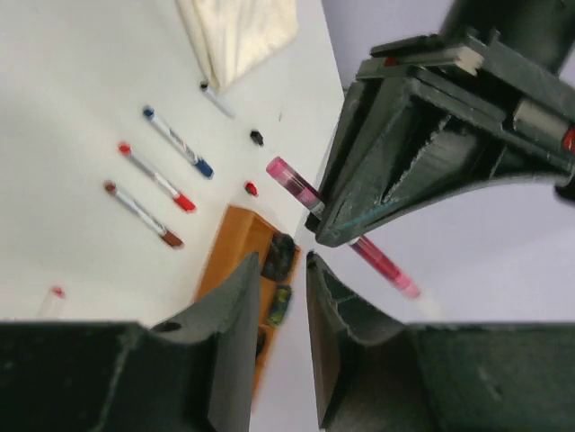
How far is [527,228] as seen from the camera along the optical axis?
2.391ft

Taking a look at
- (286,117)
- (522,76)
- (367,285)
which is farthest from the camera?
(367,285)

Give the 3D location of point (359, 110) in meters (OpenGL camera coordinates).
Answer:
(0.034, 0.050, -0.164)

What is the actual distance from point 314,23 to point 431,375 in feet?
2.54

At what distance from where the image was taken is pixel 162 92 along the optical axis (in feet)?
1.29

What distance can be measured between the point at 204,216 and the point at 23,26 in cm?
29.8

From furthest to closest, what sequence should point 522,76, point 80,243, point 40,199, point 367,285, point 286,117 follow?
point 367,285
point 286,117
point 80,243
point 40,199
point 522,76

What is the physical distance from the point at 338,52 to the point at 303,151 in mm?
302

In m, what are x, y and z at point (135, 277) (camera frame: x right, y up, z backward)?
(-0.182, -0.072, -0.417)

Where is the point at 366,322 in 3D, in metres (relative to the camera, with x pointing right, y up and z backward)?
(0.017, -0.023, -0.076)

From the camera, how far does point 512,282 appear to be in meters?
0.70

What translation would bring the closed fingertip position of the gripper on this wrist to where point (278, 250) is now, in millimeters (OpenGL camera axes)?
(-13, -42, -473)

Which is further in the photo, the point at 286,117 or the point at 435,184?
the point at 286,117

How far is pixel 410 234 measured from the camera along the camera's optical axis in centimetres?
80.9

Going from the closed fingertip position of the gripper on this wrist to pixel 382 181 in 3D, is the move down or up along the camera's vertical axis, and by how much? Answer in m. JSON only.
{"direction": "up", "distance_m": 0.033}

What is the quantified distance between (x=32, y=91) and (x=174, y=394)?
0.33 m

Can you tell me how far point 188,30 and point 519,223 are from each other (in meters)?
0.73

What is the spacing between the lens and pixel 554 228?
71.1 cm

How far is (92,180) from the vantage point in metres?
0.34

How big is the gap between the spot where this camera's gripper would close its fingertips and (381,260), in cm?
6.4

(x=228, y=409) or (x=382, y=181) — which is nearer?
(x=228, y=409)

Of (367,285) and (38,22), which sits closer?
(38,22)

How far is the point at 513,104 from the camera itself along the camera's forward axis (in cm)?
14.2

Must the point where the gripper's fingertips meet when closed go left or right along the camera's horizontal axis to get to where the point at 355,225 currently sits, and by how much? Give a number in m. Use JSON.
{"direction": "right", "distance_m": 0.034}

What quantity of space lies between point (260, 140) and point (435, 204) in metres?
0.46

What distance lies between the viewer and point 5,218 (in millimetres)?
280

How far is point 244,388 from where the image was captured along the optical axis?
8.3 cm
